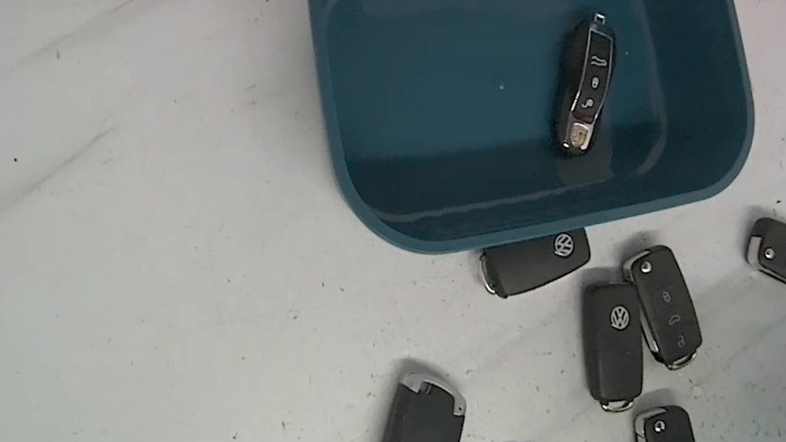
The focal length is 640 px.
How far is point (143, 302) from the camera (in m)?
0.315
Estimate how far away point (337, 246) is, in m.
0.347
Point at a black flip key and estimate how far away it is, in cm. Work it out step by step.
Pixel: (520, 266)
Endpoints: (481, 276), (589, 252)
Apparent size = √((589 - 481)² + (276 - 252)²) = 111 px
Physical size ≈ 6.7 cm
Depth = focal length · physical size / apparent size = 640 · 6.7 / 111 = 38.6 cm
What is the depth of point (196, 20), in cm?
33.7
